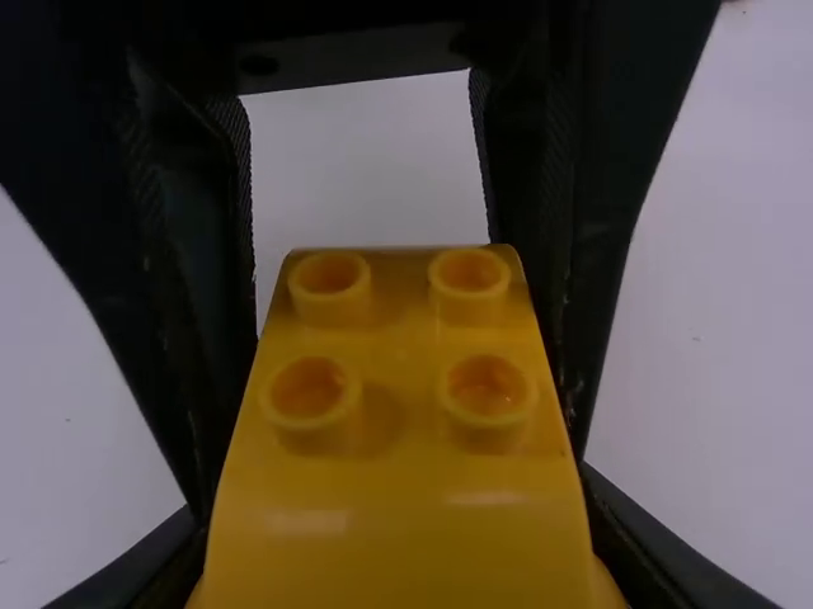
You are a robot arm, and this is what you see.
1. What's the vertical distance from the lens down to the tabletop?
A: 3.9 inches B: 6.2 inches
A
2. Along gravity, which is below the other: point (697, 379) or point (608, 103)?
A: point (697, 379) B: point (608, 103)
A
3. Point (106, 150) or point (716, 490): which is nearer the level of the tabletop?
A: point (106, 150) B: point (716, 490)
B
